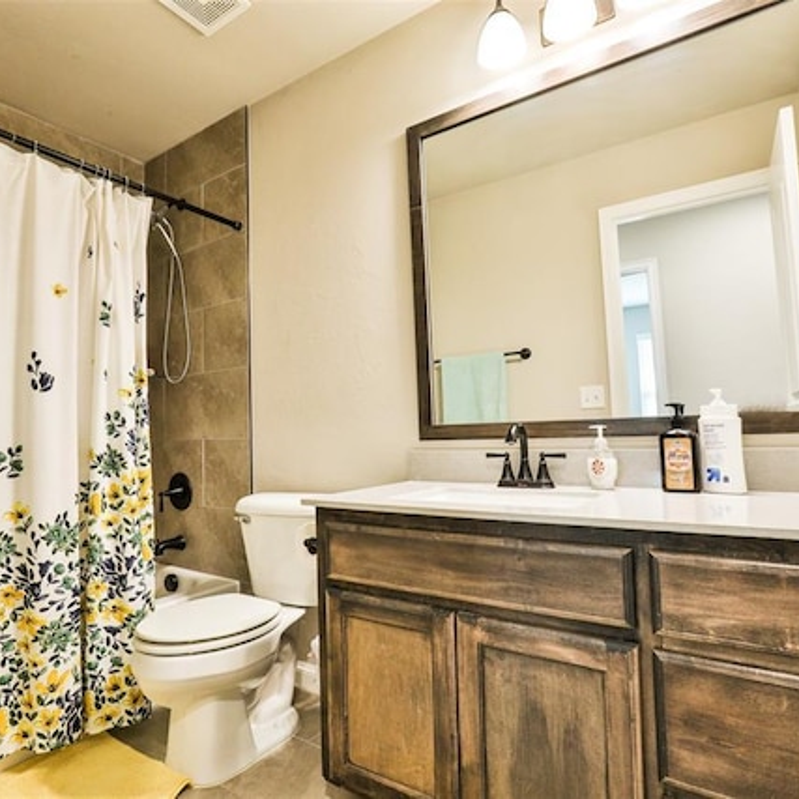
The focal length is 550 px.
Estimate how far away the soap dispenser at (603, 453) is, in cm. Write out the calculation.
Edges: (602, 424), (602, 490)
Real size ≈ 17.2 cm
Size in pixels = 490 − 424 = 66 px
Distance = focal length × real size ÷ size in pixels = 550 × 17.2 ÷ 66 = 143.3 cm
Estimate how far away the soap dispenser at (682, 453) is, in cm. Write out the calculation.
Edges: (675, 402), (681, 492)
Real size ≈ 21.6 cm
Size in pixels = √((681 − 675)² + (492 − 402)²) = 90 px
Distance = focal length × real size ÷ size in pixels = 550 × 21.6 ÷ 90 = 132.0 cm
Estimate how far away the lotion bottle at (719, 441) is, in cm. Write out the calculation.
Edges: (716, 388), (725, 493)
Real size ≈ 24.0 cm
Size in pixels = √((725 − 716)² + (493 − 388)²) = 105 px
Distance = focal length × real size ÷ size in pixels = 550 × 24.0 ÷ 105 = 125.7 cm
